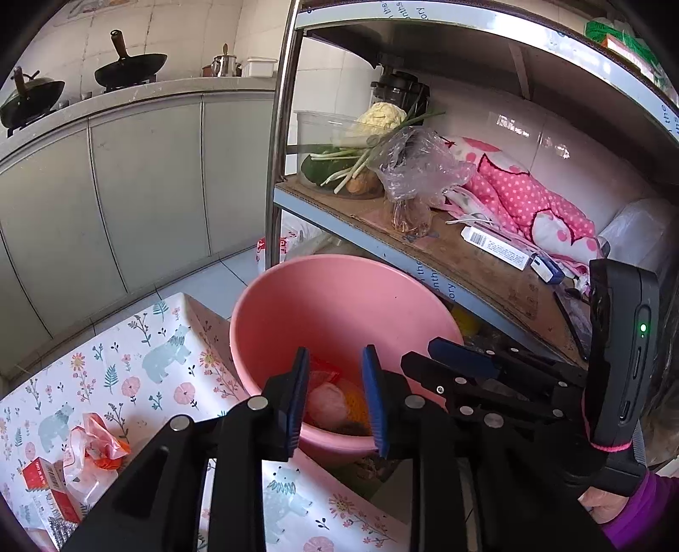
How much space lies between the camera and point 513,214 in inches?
18.58

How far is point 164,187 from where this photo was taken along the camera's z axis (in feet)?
2.28

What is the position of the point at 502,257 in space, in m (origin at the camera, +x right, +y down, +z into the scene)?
(0.282, -0.055, 0.383)

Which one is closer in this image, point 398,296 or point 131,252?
point 398,296

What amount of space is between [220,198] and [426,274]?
859 mm

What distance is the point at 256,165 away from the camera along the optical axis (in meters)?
0.95

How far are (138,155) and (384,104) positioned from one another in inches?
28.63

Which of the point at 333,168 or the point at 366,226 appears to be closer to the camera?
the point at 366,226

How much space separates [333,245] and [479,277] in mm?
358

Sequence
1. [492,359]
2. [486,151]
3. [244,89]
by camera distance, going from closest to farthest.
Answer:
[492,359], [486,151], [244,89]

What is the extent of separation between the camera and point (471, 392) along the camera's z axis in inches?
4.49

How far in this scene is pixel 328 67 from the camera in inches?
27.36

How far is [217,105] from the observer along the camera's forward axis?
0.67 m

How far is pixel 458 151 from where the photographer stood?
1.732ft

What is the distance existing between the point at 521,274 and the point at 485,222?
0.15 m

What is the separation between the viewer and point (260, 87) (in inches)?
28.70

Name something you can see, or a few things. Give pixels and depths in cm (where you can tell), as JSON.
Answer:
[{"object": "metal shelf", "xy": [424, 263], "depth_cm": 36.3}, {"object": "red box", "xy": [43, 480]}, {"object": "pink basin", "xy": [339, 306], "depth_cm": 35.1}, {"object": "crumpled wrapper", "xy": [93, 445]}, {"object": "floral-cloth table", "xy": [127, 373], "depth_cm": 18.4}]

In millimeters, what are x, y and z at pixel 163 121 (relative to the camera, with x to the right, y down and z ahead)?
(-546, -526, 556)
